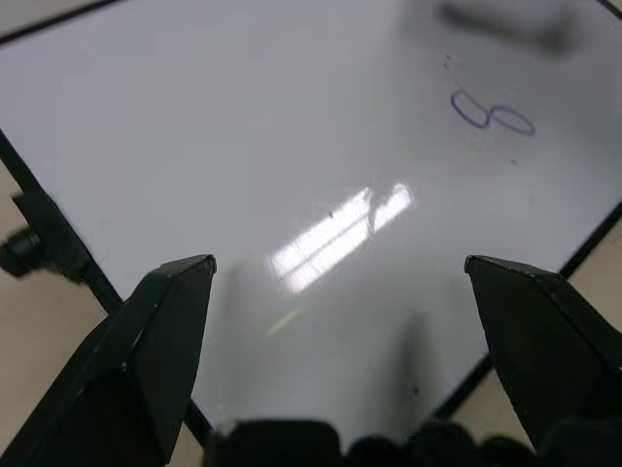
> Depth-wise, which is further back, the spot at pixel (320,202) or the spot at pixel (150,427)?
The spot at pixel (320,202) sits farther back.
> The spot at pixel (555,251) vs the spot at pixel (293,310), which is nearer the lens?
The spot at pixel (293,310), by the look of it.
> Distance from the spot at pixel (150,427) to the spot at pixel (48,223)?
Roughly 8.7 centimeters in a straight line.
